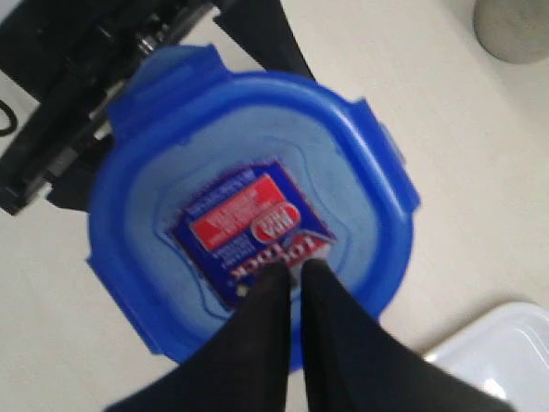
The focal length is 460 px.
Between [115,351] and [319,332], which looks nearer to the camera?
[319,332]

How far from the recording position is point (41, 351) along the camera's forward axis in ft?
0.98

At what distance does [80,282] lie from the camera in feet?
0.97

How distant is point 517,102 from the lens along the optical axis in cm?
29.2

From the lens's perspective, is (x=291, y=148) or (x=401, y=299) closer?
(x=291, y=148)

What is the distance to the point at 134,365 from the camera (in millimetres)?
297

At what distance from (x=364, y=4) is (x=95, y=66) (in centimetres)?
21.5

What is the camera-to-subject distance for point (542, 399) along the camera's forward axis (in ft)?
0.96

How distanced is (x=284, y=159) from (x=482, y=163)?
0.717ft

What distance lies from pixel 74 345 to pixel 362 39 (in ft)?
0.88

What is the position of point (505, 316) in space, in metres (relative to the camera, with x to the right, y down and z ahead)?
(0.143, 0.068, 0.287)

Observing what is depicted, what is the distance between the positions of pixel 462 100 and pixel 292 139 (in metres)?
0.22

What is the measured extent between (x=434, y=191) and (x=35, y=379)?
280 millimetres

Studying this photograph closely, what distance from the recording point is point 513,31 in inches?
10.00

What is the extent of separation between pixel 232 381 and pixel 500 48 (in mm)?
286

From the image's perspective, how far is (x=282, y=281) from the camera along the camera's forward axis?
103mm

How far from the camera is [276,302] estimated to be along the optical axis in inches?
3.68

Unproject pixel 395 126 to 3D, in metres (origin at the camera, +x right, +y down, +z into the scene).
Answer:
(0.078, -0.051, 0.294)

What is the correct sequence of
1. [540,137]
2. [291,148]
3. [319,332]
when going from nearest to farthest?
[319,332]
[291,148]
[540,137]

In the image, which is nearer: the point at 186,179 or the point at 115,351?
the point at 186,179

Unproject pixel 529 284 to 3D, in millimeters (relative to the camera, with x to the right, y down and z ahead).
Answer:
(161, 50, 294)

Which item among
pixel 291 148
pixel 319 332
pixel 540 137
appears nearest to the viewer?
pixel 319 332

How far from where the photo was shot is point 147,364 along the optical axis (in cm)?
29.7
